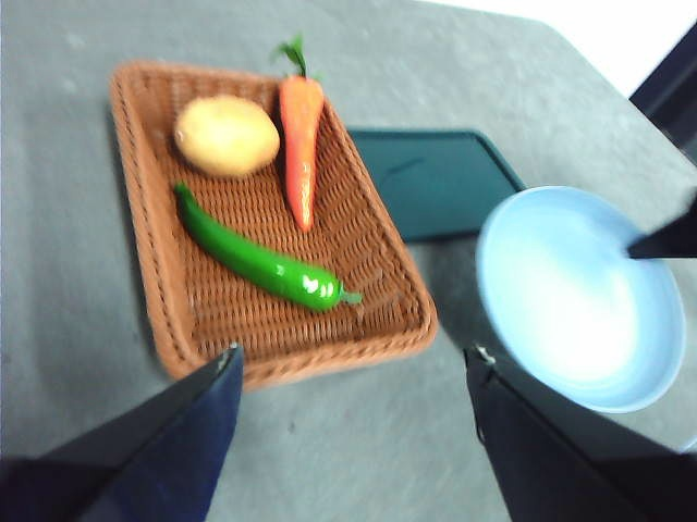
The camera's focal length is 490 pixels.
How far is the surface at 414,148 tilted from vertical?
roughly 90 deg
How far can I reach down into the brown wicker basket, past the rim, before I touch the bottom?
roughly 5.1 centimeters
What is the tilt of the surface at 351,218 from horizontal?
roughly 65 deg
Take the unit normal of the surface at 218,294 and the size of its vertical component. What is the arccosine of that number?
roughly 2 deg
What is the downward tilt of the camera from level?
roughly 47 deg
